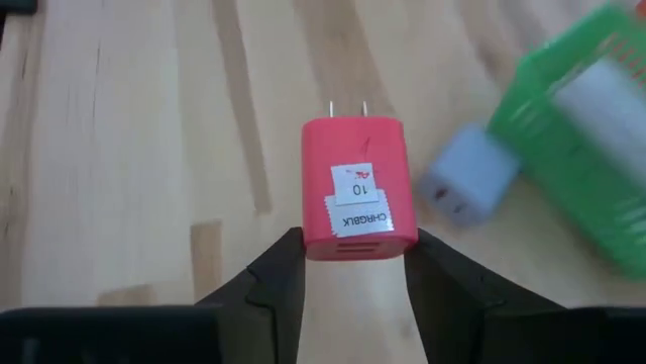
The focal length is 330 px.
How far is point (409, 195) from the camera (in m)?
0.09
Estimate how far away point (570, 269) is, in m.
0.19
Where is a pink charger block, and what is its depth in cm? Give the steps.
Position in the image: (355, 187)
Edges: (356, 116), (361, 259)
Size in pixels = sqrt((361 - 356)**2 + (259 - 116)**2) = 143 px
True size ~ 4.3 cm
Depth = focal length * true size / size in pixels = 330 * 4.3 / 143 = 9.9 cm
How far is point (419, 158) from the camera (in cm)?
20.8
